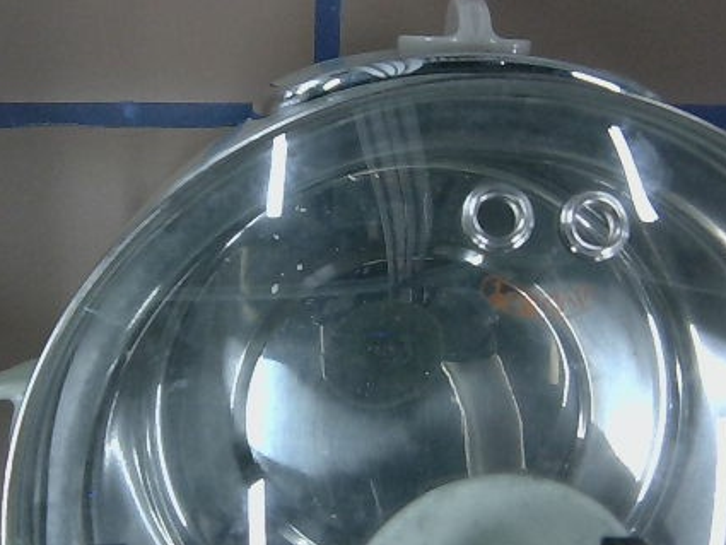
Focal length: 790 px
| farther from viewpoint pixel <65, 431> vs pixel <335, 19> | pixel <335, 19> |
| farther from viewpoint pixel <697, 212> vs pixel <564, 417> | pixel <564, 417> |
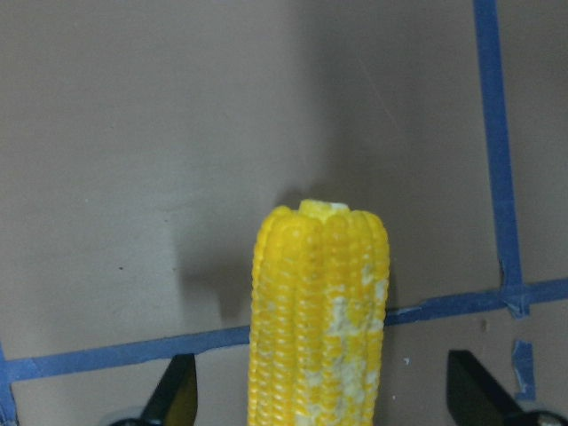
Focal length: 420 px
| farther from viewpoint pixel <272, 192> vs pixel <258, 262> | pixel <272, 192> |
